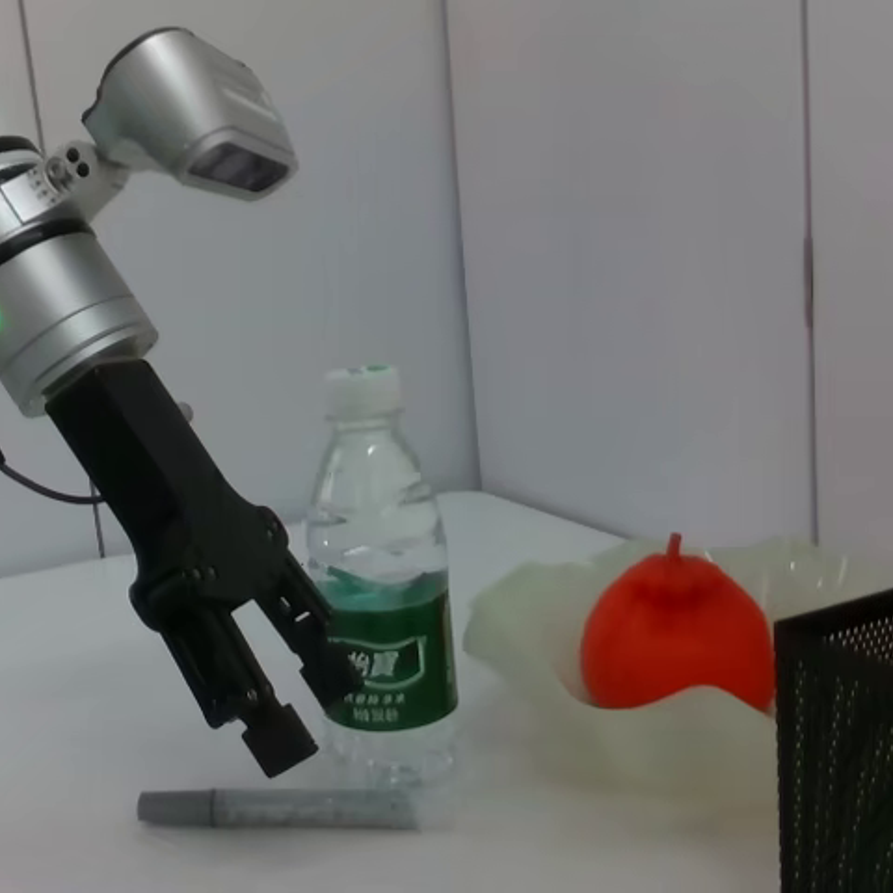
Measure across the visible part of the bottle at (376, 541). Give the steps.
Physical size ≈ 17.8 cm
Opposite edges: (364, 369), (394, 787)
Size in the image = √((394 − 364)² + (787 − 369)²) = 419 px
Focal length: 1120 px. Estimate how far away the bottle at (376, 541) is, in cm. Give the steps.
Depth = focal length × physical size / size in the image = 1120 × 17.8 / 419 = 47.6 cm
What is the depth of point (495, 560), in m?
0.802
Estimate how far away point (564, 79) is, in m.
0.796
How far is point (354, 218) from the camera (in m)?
0.940
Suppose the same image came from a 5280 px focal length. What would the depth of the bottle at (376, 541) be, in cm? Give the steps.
Depth = focal length × physical size / size in the image = 5280 × 17.8 / 419 = 224.3 cm
